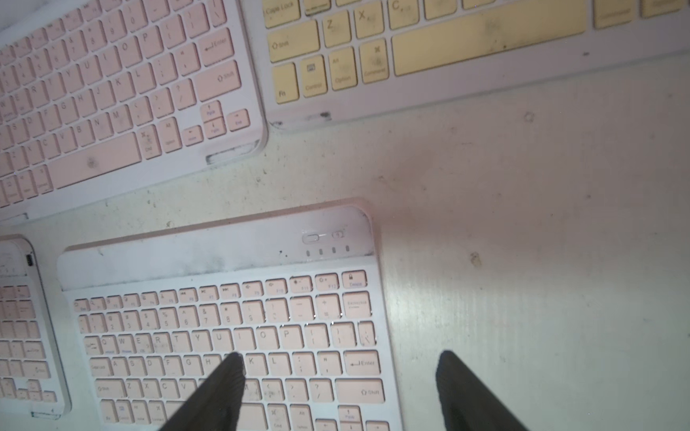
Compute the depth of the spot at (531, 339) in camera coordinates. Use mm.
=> About 146 millimeters from the camera.
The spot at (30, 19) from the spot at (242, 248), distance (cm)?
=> That's roughly 22 centimeters.
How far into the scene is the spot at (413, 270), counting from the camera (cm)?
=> The camera is 15 centimeters from the spot at (413, 270).
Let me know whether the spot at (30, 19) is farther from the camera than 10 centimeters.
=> Yes
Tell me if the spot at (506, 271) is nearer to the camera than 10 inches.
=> Yes
